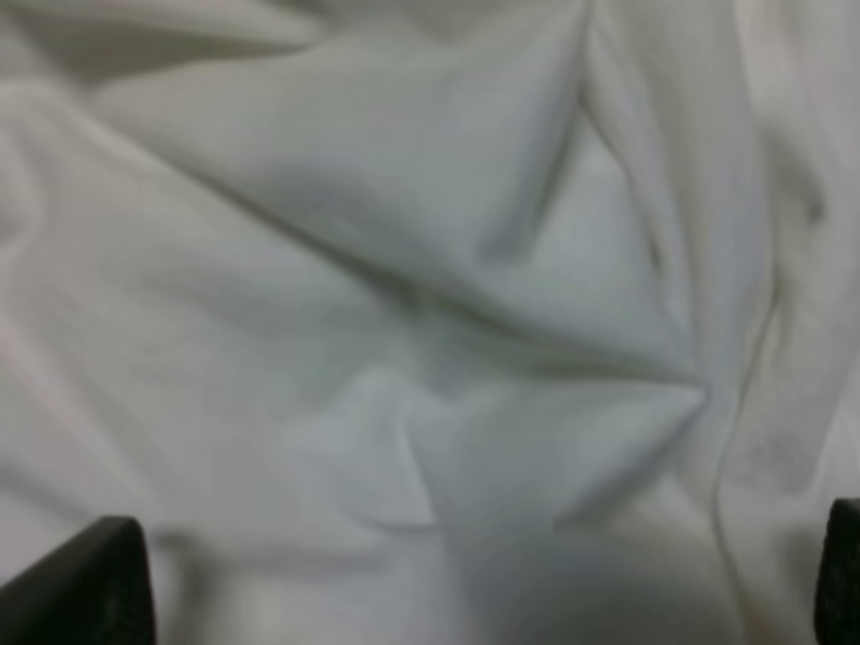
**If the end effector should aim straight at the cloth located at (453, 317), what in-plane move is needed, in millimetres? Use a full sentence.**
Aligning the claw with the cloth located at (453, 317) in the end effector's frame takes 5 mm left and 30 mm up.

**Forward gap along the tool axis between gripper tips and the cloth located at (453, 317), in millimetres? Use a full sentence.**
The fingertips would come level with the cloth located at (453, 317) after a forward move of 20 mm.

